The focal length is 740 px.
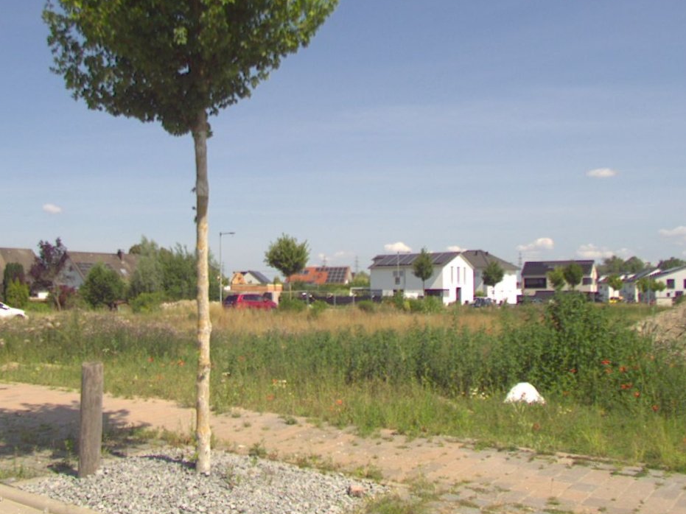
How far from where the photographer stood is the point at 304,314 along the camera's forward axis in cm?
5005

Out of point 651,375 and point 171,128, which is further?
point 651,375

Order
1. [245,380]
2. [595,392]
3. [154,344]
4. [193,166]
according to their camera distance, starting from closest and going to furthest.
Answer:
[193,166], [595,392], [245,380], [154,344]

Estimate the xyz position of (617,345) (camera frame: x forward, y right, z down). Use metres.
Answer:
(9.48, 3.25, 1.05)

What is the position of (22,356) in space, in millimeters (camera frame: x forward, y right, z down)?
(14564, -6710, 2029)

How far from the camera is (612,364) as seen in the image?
31.4 ft

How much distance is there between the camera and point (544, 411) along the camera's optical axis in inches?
328

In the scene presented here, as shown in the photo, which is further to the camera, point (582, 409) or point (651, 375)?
point (651, 375)

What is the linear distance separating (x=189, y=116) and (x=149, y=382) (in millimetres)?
6615

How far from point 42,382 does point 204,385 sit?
2663mm

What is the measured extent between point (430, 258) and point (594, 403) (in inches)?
2461

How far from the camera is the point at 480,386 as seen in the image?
30.0ft

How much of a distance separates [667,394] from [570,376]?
1408mm

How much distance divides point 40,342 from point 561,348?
412 inches

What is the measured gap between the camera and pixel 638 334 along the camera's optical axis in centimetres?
1087

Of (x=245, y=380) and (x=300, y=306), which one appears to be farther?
(x=300, y=306)

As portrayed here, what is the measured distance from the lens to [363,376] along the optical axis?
9687 millimetres

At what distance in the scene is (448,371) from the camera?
9579 mm

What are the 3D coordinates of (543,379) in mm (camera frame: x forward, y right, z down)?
(9578, 2421, 1484)

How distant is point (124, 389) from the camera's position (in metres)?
9.81

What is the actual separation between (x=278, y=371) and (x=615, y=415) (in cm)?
440

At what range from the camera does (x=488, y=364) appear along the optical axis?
954cm

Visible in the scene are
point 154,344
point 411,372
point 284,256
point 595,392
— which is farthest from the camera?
point 284,256
